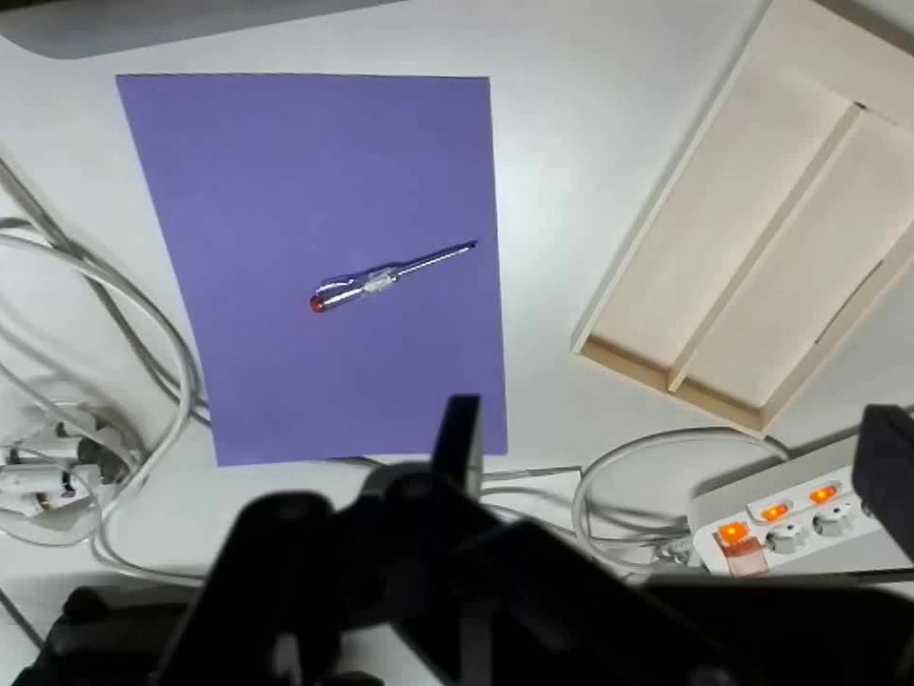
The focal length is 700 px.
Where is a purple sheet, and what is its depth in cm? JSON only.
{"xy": [376, 381], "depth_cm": 60.0}
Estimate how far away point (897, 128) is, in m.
0.470
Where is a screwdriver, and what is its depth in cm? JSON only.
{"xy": [393, 277], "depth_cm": 54.6}
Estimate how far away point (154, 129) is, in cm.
49.7
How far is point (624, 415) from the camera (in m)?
0.609
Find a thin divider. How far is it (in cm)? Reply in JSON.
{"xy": [760, 247], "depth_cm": 51.1}
